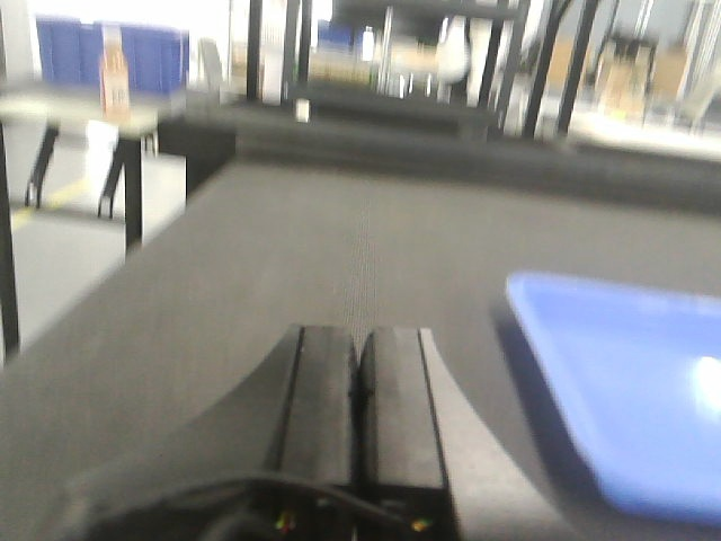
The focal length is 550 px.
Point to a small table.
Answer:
(70, 109)

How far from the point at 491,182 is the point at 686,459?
0.672m

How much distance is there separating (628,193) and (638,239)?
217mm

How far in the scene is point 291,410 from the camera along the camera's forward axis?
8.3 cm

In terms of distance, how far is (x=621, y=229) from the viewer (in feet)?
2.706

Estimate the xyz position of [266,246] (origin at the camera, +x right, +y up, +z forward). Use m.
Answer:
(-0.090, -0.001, 0.620)

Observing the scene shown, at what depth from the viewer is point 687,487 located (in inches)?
11.46

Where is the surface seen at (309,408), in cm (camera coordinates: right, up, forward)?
(-0.6, -2.5, 8.4)

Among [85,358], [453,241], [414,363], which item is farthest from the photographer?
[453,241]

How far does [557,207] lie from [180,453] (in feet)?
2.989

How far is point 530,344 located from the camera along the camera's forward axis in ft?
1.501

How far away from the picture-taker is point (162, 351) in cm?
39.5

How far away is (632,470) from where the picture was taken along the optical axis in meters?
0.298

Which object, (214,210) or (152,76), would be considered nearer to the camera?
(214,210)

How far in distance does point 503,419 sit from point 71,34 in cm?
143.2

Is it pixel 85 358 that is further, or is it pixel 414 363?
pixel 85 358

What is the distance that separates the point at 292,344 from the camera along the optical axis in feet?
0.339

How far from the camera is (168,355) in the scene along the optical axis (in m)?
0.391
